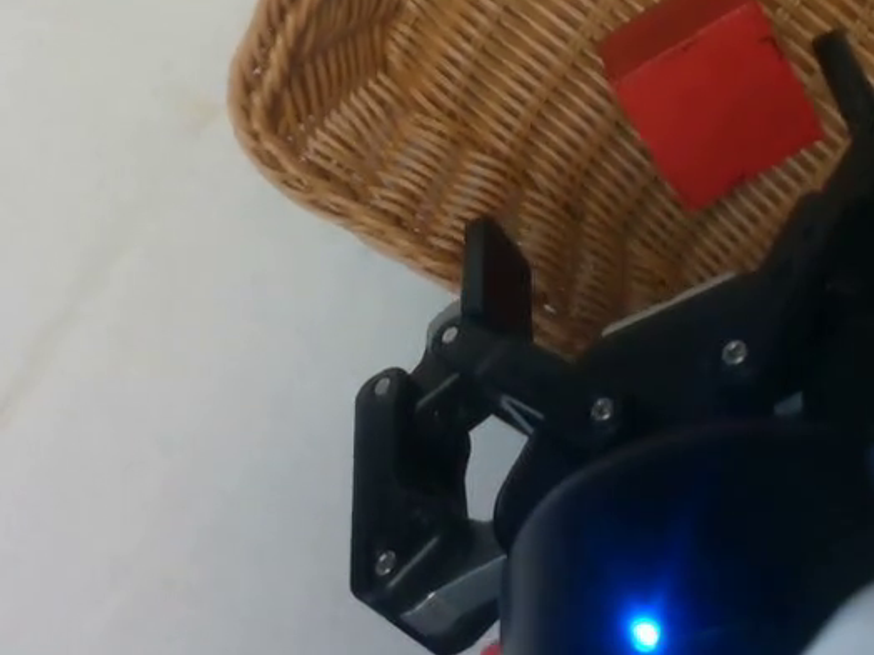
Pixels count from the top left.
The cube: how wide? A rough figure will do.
2 inches
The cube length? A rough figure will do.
3 inches
